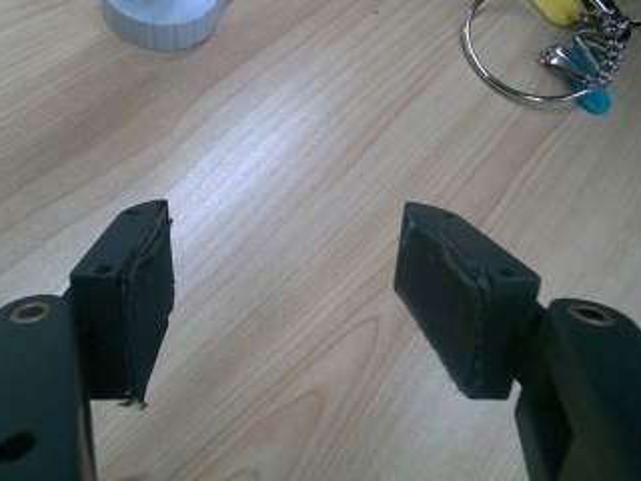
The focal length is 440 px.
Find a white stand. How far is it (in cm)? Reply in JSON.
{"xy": [165, 25], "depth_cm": 20.5}
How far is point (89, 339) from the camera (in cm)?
7.8
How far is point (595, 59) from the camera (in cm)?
25.2
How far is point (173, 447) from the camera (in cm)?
15.3
